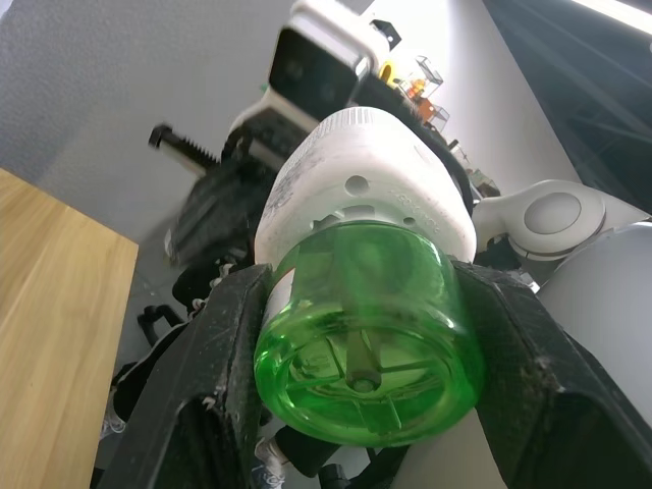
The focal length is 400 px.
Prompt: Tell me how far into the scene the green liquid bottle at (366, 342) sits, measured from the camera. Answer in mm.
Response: 70

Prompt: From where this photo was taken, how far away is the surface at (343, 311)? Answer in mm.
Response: 67

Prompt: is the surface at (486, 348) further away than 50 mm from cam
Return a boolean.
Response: True

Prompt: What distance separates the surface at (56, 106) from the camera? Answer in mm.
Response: 637

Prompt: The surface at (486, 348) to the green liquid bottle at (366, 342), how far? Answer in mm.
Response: 23

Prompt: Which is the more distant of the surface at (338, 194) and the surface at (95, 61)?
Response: surface at (95, 61)

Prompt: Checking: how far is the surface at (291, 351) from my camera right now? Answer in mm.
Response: 71

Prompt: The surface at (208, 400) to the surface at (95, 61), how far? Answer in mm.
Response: 730

